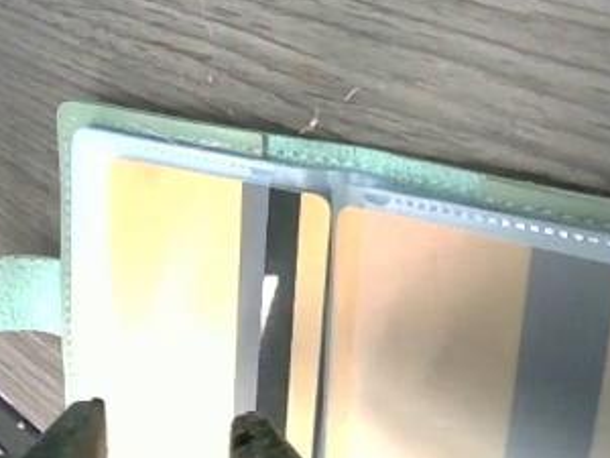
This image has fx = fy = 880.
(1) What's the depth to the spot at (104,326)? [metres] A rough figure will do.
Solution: 0.18 metres.
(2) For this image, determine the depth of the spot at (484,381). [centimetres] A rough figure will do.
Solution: Estimated at 14 centimetres.
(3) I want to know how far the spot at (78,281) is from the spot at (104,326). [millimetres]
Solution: I'd say 12 millimetres.
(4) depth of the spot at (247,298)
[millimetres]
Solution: The camera is 159 millimetres from the spot at (247,298).
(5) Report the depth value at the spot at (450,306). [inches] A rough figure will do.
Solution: Maybe 5 inches.
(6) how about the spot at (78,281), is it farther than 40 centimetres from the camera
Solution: No.
